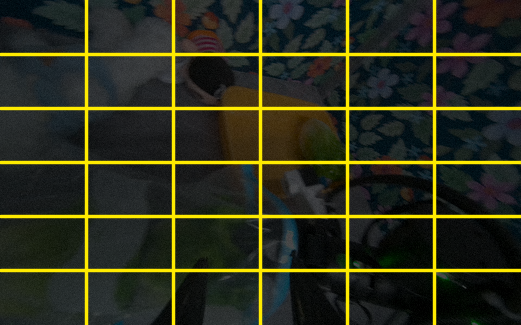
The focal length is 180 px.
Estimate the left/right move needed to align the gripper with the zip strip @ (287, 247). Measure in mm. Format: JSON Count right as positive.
{"right_mm": 35}
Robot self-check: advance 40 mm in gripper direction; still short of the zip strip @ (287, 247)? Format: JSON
{"answer": true}
